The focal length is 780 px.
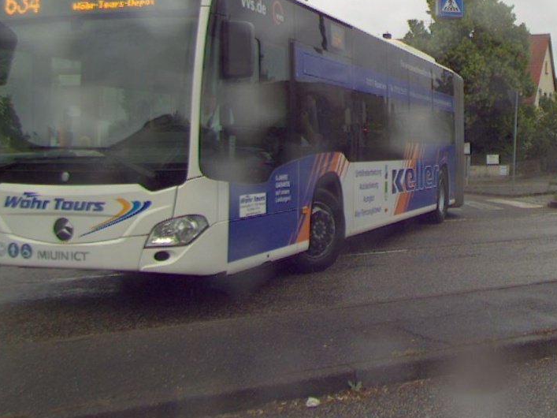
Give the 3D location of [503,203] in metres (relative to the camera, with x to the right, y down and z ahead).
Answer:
(5.14, -0.08, 17.35)

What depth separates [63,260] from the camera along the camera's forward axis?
682cm

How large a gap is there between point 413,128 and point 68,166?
27.2 feet

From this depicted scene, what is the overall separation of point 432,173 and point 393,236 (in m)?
2.87

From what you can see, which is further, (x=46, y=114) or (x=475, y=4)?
(x=475, y=4)

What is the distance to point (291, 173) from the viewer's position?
755 centimetres

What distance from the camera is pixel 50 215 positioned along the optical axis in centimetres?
702

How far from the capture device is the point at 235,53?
666 cm

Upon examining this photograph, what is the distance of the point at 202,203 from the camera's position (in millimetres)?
6524

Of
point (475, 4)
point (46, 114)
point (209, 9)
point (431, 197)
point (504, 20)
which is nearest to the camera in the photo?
point (209, 9)

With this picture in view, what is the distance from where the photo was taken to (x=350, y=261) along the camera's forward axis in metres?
9.08

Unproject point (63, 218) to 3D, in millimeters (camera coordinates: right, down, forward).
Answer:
(-1793, 56, 6969)

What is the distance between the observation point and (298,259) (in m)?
8.88

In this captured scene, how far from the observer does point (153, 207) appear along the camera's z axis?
6.72m

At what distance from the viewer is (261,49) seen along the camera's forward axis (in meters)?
6.64

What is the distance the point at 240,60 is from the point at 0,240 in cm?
266

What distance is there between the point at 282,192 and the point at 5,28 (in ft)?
9.62

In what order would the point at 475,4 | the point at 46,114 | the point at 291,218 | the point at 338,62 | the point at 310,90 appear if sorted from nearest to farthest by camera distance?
the point at 46,114 → the point at 291,218 → the point at 310,90 → the point at 338,62 → the point at 475,4

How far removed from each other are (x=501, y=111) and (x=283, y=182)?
36.8m

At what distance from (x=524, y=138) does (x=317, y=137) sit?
4016 cm

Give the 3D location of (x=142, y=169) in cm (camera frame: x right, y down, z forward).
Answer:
(-114, -34, 689)

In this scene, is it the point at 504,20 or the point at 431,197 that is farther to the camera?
the point at 504,20

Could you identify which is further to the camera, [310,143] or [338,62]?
[338,62]
